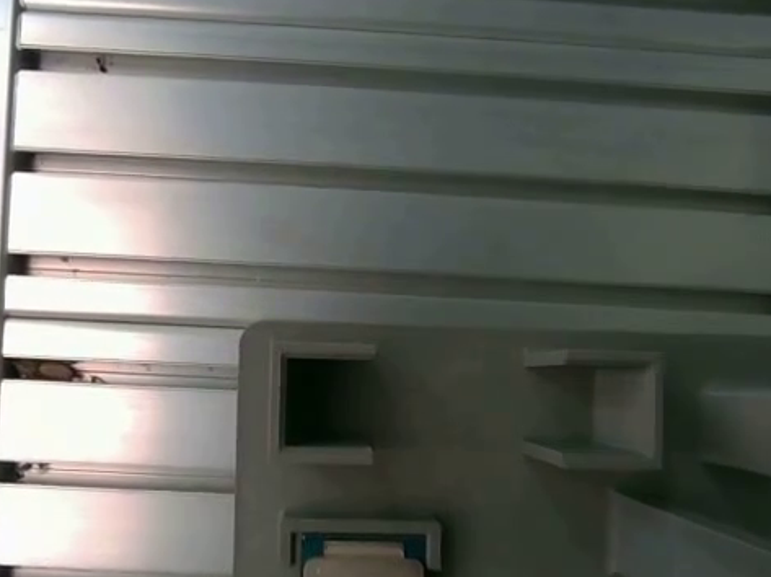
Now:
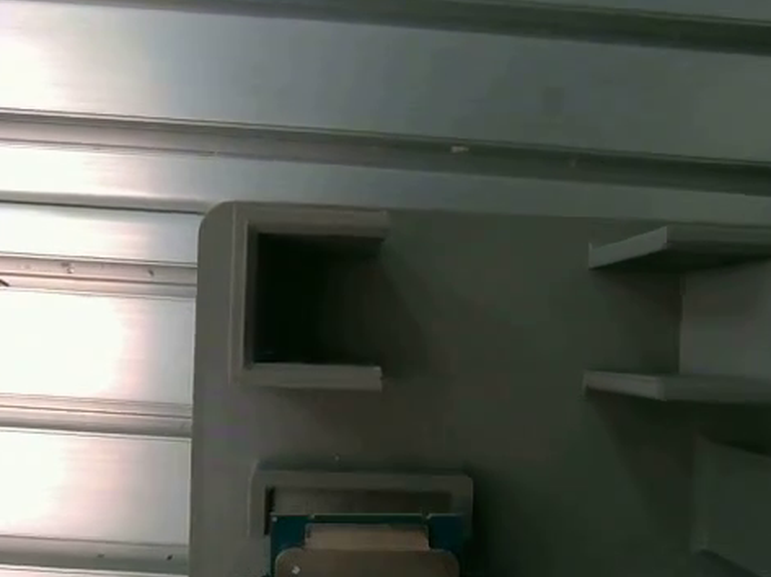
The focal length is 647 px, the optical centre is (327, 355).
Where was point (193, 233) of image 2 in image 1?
[237, 344]
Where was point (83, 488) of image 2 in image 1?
[157, 531]
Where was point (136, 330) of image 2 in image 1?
[197, 414]
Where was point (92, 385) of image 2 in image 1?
[164, 455]
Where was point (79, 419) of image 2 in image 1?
[154, 480]
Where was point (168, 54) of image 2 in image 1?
[220, 215]
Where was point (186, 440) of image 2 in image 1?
[231, 496]
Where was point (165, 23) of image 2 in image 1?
[218, 193]
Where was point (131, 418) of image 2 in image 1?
[191, 479]
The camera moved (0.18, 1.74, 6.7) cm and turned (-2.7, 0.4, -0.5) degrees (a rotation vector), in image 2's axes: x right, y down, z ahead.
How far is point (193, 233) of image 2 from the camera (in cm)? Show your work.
Same point in image 1: (237, 344)
Lens distortion: small
With the camera's turn undone = (237, 344) rotated by (2.7, -0.4, 0.5) degrees = (232, 313)
Shift in y = 313 - 233 = 80 px
Pixels from centre = 313 - 355 = -42 px
Depth = (focal length * move down - pixels from centre * move ahead) / shift = (647 * 1.74 - (-42) * 6.7) / 80 = (1125.78 - (-281.4)) / 80 = 1407.18 / 80 = 17.6 cm
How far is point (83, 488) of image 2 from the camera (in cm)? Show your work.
Same point in image 1: (157, 531)
Lens distortion: small
With the camera's turn undone = (157, 531) rotated by (2.7, -0.4, 0.5) degrees = (153, 497)
Shift in x = 153 - 83 = 70 px
Pixels from centre = 153 - 327 = -174 px
Depth = (focal length * move right - pixels from centre * move ahead) / shift = (647 * 0.18 - (-174) * 6.7) / 70 = (116.46 - (-1165.8)) / 70 = 1282.26 / 70 = 18.3 cm
